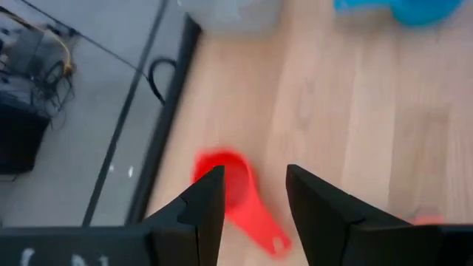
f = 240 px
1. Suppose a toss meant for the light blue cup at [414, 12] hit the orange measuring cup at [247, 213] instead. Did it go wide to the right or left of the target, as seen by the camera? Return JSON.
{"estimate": "left"}
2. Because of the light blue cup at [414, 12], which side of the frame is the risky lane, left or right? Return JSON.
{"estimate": "right"}
